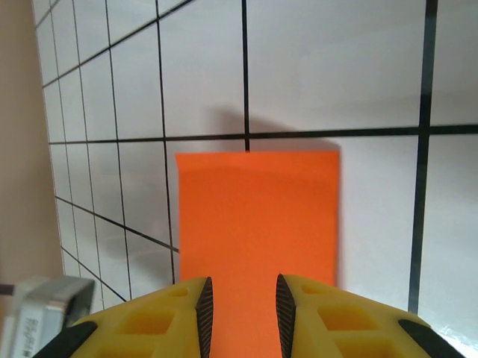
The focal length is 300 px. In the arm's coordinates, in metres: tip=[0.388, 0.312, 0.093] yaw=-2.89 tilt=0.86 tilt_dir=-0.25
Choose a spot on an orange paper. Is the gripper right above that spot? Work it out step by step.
Orange paper: at (259, 212)
Going straight down, the gripper lands at: (355, 239)
Error right in the picture ≈ -0.059 m
Error up in the picture ≈ 0.008 m
Picture right, in the arm's axes = (cos(yaw), sin(yaw)) = (cos(-2.89), sin(-2.89)) = (-0.969, -0.249)
Picture up, in the arm's axes = (-sin(yaw), cos(yaw)) = (0.249, -0.969)
Move = error right * picture right + error up * picture up = -0.059 * (-0.969, -0.249) + 0.008 * (0.249, -0.969) = (0.059, 0.007) m
Target = tip + move = (0.388, 0.312) + (0.059, 0.007) = (0.447, 0.319) m
Distance to move = sqrt(0.059^2 + 0.007^2) = 0.059 m
Lined up (within 0.02 m)? 0.059 >= 0.02, so no
